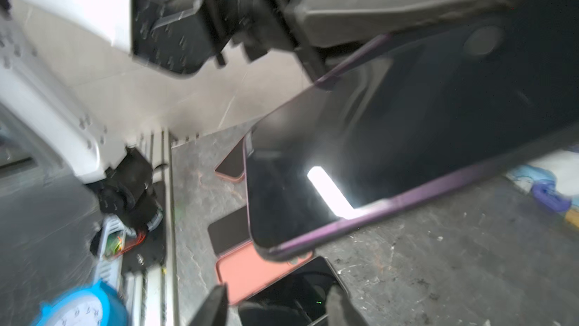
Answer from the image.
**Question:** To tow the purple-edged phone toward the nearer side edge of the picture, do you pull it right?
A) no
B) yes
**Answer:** B)

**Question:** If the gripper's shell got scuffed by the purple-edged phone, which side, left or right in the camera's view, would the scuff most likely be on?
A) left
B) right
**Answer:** B)

